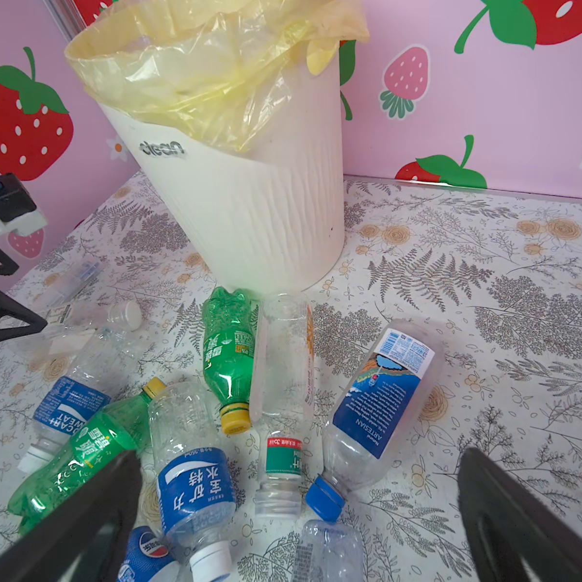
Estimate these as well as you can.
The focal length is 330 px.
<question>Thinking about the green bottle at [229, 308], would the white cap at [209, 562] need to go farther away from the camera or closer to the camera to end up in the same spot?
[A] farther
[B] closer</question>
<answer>A</answer>
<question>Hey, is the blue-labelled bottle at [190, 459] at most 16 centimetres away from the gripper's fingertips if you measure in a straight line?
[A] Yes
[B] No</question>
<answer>B</answer>
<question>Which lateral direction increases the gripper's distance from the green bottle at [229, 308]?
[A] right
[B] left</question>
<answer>A</answer>
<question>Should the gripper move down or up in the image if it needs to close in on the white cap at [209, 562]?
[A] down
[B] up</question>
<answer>A</answer>
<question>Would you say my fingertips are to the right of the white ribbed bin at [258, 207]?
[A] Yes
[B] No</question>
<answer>A</answer>
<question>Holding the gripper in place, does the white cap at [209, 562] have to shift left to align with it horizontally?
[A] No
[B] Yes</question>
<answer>A</answer>
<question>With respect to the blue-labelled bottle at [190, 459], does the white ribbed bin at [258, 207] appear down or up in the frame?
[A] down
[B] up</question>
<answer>B</answer>
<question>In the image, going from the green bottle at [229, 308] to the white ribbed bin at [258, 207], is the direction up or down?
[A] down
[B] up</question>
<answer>B</answer>
